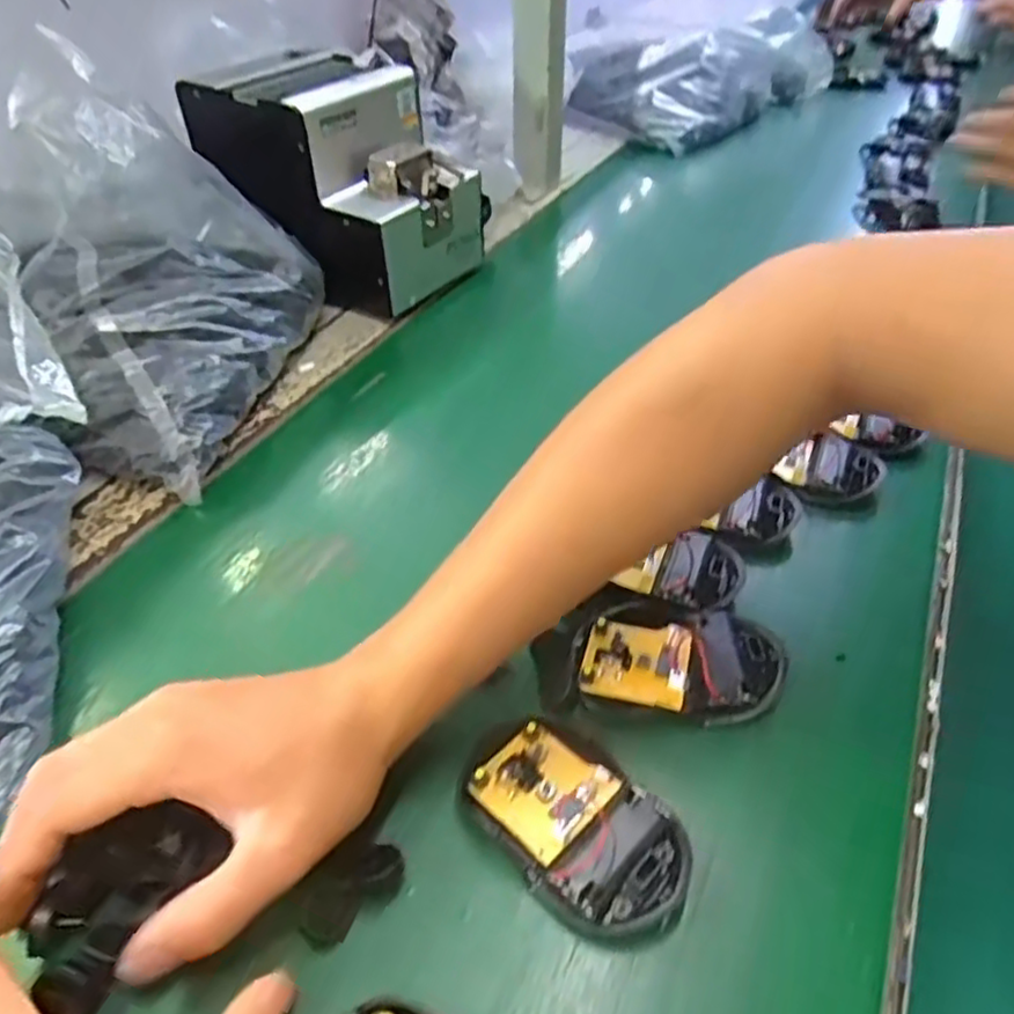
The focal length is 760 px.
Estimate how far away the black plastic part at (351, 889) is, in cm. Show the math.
Opposite edges: (300, 933), (397, 847)
True span ≈ 4.7 cm
Span in pixels = √((397 − 300)² + (933 − 847)²) = 130 px
Distance from the camera = focal length × true span ÷ span in pixels = 760 × 4.7 ÷ 130 = 27.5 cm
